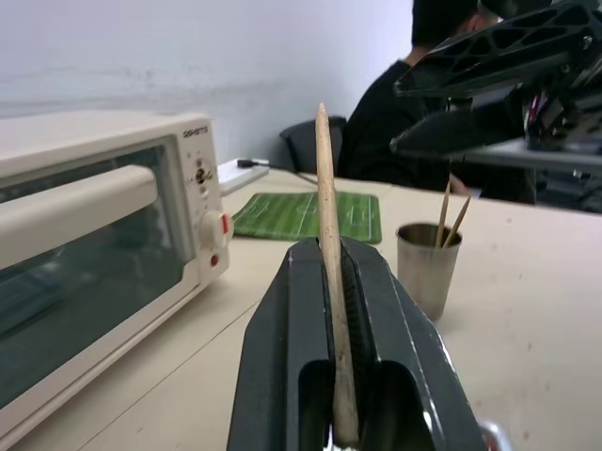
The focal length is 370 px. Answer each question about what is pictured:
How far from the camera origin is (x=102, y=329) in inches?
10.65

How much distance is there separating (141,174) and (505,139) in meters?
0.219

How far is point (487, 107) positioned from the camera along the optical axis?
17.3 centimetres

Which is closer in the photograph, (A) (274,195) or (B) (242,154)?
(A) (274,195)

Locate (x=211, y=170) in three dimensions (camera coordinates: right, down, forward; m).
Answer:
(-0.080, -0.055, 0.349)

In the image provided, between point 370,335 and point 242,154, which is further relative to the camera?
point 242,154

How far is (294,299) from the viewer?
0.067 m

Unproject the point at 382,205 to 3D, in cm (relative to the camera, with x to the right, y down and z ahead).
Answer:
(15.9, -4.3, 67.5)

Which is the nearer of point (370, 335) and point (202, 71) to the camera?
point (370, 335)

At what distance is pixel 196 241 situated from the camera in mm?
347

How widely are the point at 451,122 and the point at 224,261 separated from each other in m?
0.275

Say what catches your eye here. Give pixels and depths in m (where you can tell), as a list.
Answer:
- oven (94, 245)
- cup (428, 269): 0.342 m

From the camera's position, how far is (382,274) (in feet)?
0.242

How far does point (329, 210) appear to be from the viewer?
9.7 centimetres

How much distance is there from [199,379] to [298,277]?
27.5 cm

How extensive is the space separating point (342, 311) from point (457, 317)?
0.341 metres

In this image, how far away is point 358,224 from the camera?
58.1 centimetres

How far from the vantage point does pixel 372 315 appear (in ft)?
0.210
